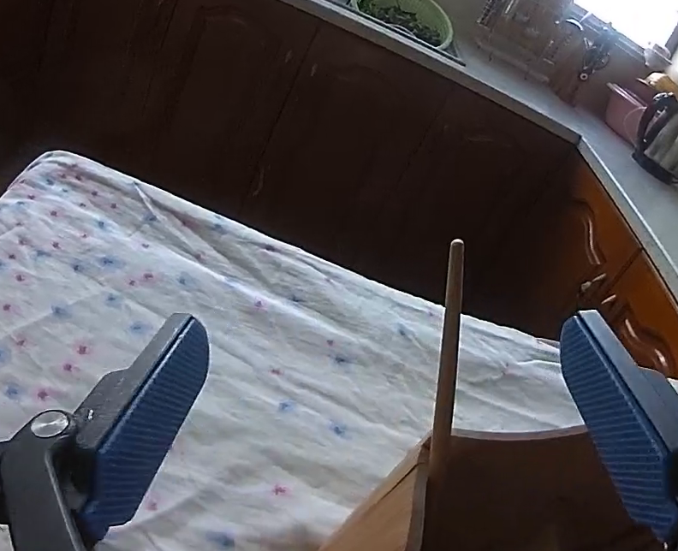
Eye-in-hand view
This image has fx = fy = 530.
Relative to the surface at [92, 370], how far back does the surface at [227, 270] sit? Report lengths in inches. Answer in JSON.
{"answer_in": 5.0}
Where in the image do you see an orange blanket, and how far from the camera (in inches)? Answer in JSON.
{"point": null, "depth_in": null}
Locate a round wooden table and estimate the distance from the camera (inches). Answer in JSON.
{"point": null, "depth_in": null}
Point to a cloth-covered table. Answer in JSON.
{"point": [63, 317]}
